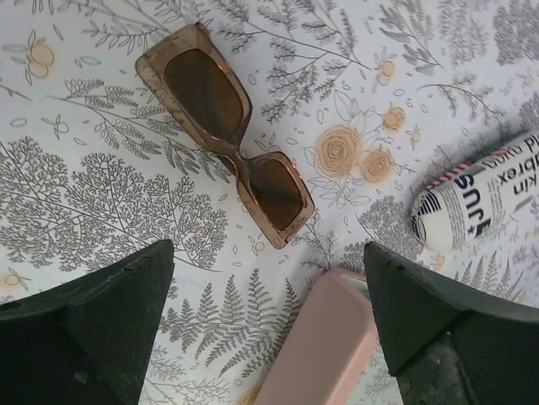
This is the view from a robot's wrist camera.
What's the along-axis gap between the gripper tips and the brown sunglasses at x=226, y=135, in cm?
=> Approx. 7.1 centimetres
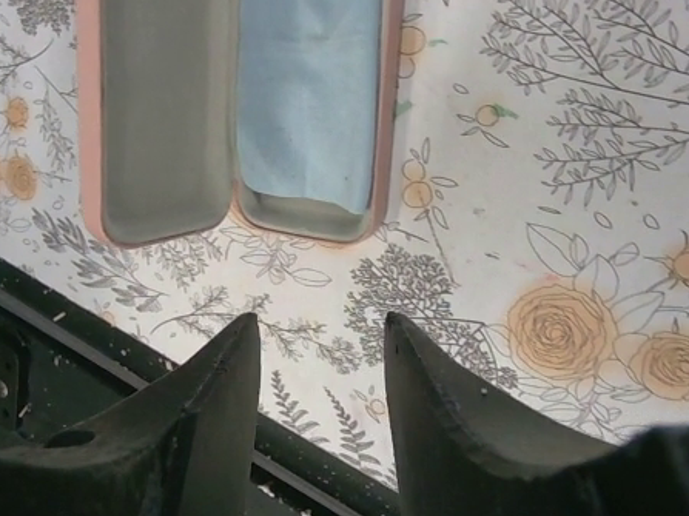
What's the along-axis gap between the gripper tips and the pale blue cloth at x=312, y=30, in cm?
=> Approx. 15.0 centimetres
